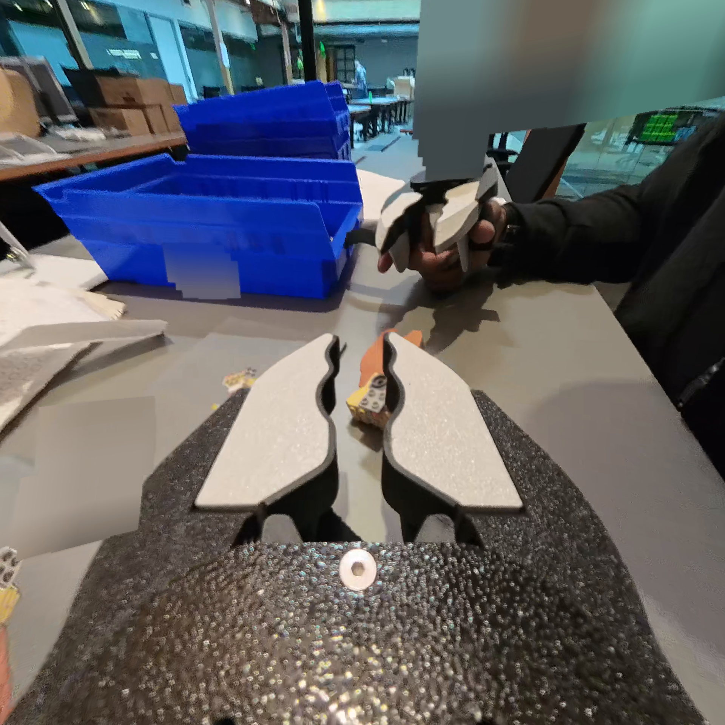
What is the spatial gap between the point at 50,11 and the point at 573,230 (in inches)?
336.70

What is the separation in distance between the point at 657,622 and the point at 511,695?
0.170 metres

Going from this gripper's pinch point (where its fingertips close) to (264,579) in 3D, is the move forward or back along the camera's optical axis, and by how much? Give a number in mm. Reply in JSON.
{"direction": "back", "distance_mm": 95}

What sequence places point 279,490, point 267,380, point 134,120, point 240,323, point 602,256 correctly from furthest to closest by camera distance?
point 134,120, point 602,256, point 240,323, point 267,380, point 279,490

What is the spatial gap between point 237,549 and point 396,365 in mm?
69

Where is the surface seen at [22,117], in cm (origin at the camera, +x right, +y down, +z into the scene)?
(-146.1, -105.4, 130.7)

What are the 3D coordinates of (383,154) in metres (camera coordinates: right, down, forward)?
(0.103, -1.001, 1.462)

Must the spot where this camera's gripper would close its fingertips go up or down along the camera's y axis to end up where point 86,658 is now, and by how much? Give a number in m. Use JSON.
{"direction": "down", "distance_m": 0.052}

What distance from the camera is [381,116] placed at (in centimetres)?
492.9

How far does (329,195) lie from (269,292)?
0.200 m

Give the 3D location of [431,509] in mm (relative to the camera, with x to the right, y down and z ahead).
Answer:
(15, 32, 66)

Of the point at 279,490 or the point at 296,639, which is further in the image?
the point at 279,490

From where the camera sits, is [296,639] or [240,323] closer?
[296,639]

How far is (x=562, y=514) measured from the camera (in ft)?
0.200

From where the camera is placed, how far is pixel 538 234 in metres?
0.348

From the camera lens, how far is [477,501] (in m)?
0.063

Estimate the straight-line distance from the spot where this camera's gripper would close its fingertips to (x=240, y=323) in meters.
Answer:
0.200

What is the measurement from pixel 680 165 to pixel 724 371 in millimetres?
234

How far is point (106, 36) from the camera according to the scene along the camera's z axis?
481.6 centimetres

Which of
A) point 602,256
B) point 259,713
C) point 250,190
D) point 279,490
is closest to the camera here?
point 259,713

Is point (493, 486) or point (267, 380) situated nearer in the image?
point (493, 486)

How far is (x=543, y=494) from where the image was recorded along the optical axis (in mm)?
64

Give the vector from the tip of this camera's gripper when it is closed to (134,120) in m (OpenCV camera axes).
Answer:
(-1.414, -1.491, 1.743)

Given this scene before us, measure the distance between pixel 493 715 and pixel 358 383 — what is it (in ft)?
0.695

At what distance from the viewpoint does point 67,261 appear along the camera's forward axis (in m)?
0.396

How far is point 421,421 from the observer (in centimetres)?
8.2

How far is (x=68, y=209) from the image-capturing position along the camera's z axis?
30.2cm
